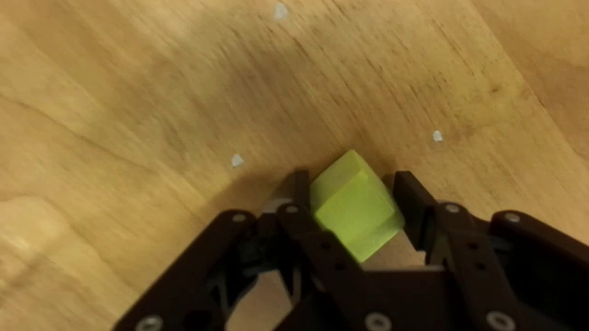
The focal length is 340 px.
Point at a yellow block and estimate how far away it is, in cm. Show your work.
Pixel: (358, 211)
Edge pixels: (324, 171), (385, 243)
Span in pixels = sqrt((385 - 324)^2 + (243 - 171)^2) = 94 px
Actual span: about 4.3 cm
Depth = focal length * actual span / span in pixels = 340 * 4.3 / 94 = 15.6 cm
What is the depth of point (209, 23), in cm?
15.0
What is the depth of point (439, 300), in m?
0.086
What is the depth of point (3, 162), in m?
0.161
